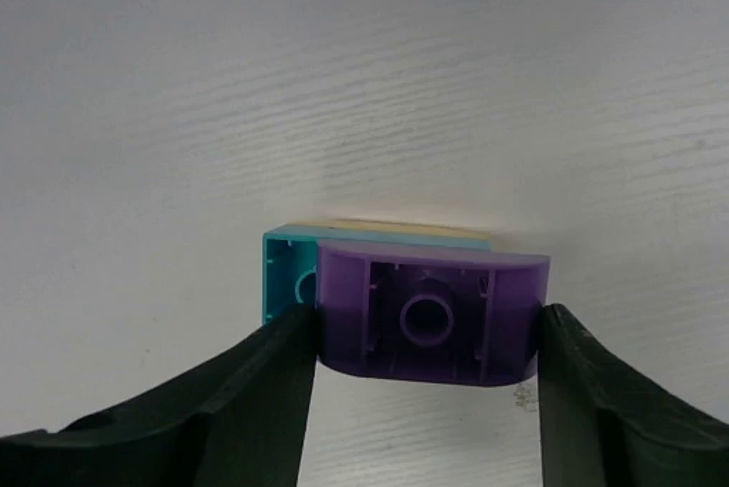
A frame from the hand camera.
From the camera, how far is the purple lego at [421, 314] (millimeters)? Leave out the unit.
136
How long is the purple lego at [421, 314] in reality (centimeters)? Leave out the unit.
5.2
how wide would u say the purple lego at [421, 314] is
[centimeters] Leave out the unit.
3.3
